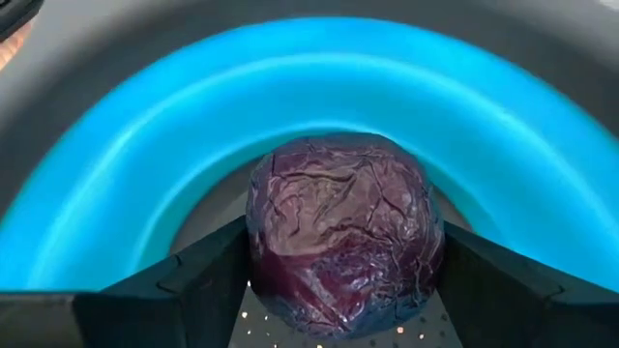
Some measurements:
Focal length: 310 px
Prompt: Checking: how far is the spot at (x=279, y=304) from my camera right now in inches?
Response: Roughly 3.3 inches.

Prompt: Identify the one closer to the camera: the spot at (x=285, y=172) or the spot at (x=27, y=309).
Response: The spot at (x=27, y=309) is the nearer one.

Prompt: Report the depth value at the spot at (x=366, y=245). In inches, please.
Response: 3.1 inches from the camera.

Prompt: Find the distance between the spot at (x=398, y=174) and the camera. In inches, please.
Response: Maybe 3.4 inches.

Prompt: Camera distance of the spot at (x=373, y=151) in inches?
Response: 3.5 inches.

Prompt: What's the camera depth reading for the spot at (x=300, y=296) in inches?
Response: Roughly 3.2 inches.

